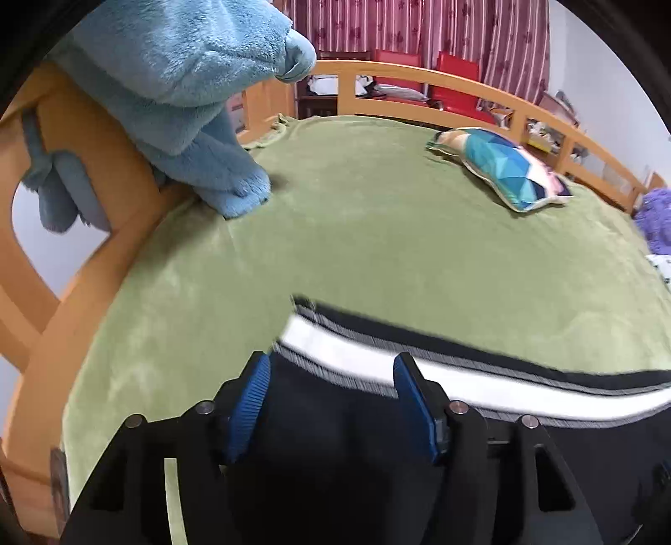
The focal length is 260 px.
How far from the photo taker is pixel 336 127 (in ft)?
2.27

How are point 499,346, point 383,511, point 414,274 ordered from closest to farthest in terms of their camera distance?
point 383,511 → point 499,346 → point 414,274

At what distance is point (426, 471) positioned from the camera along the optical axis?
14.3 centimetres

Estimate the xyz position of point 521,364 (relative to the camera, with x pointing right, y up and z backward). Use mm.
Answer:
(195, -74, -207)

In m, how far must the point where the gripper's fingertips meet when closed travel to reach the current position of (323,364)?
0.08

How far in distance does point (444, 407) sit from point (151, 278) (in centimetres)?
35.6

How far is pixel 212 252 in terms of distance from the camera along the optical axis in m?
0.32

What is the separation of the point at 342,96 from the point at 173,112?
0.73 meters

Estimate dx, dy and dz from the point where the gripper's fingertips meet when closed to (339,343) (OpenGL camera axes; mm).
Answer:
(7, -8, -87)

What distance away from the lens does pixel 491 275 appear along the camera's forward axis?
0.30 m

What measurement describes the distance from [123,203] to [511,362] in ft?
1.76

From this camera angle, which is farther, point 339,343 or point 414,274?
point 414,274

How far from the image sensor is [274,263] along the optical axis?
0.31m

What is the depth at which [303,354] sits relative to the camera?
20.8 centimetres

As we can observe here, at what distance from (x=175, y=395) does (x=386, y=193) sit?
0.43 m

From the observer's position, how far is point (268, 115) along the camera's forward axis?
0.68m

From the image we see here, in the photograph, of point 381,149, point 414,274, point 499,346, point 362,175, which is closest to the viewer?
point 499,346

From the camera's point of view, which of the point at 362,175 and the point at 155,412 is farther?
the point at 362,175

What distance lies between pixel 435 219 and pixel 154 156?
44.7 centimetres

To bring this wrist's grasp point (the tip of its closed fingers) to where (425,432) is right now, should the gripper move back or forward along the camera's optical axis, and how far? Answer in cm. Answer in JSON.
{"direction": "back", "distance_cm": 6.1}

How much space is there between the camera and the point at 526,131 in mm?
1092

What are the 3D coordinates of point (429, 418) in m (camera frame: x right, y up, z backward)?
(0.031, -0.039, -0.070)

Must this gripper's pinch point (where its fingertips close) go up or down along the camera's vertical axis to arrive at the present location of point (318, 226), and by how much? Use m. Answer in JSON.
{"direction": "up", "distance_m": 0.129}

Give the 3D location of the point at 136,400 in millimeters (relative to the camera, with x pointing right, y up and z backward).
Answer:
(-188, -105, -181)

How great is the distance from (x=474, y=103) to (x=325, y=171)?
1865 millimetres

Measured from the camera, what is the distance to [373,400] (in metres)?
0.18

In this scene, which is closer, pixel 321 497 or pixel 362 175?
pixel 321 497
